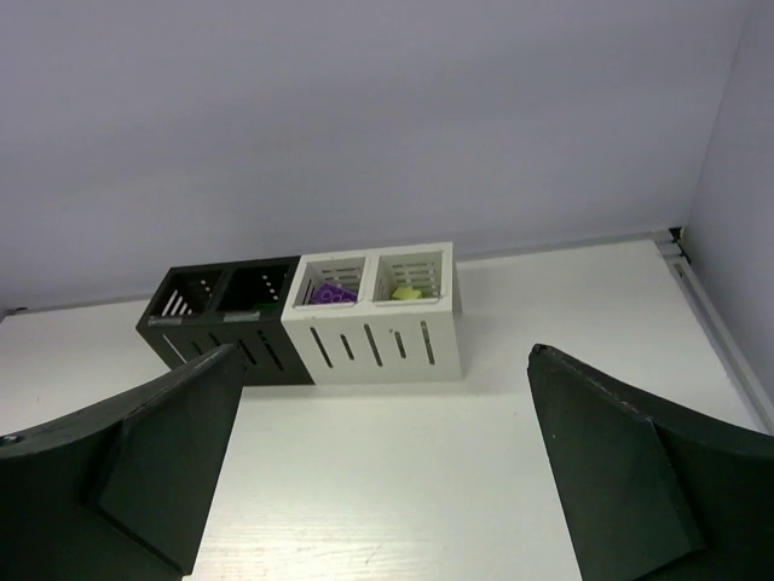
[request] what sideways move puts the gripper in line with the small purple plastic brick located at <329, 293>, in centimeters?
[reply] It's 7 centimeters left.
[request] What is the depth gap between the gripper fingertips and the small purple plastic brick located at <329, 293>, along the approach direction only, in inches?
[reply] The small purple plastic brick located at <329, 293> is 11 inches ahead.
